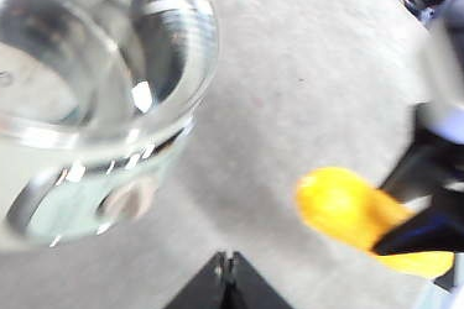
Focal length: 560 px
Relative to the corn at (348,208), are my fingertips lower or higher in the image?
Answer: lower
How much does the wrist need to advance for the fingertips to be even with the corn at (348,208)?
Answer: 21.5 centimetres
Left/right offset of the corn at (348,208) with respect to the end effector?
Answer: right 7.9 centimetres
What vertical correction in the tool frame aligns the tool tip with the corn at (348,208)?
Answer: down 8.7 centimetres
